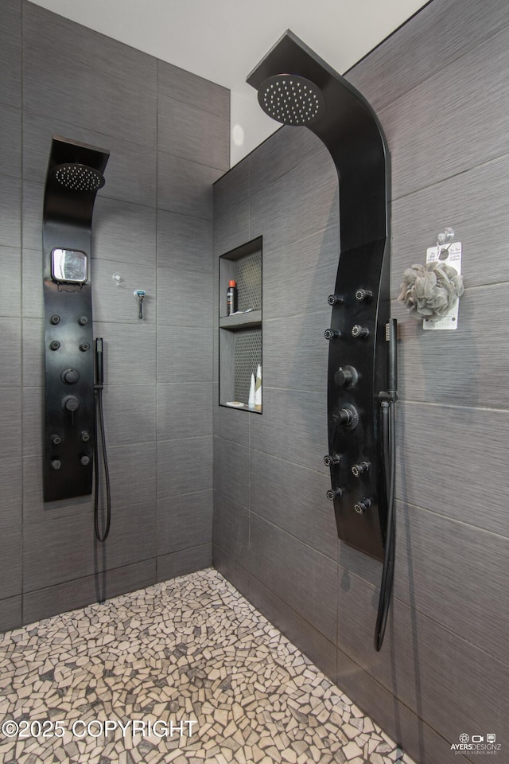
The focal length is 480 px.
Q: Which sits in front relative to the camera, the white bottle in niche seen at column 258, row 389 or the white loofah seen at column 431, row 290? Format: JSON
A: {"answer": "white loofah"}
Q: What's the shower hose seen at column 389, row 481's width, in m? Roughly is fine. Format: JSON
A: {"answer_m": 0.02}
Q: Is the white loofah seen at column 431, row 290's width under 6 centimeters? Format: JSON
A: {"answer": false}
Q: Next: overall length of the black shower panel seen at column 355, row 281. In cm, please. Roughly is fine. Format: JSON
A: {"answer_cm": 128}
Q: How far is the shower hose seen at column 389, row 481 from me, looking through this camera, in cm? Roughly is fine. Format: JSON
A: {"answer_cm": 115}
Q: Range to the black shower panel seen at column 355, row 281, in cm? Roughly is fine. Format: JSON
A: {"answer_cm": 123}
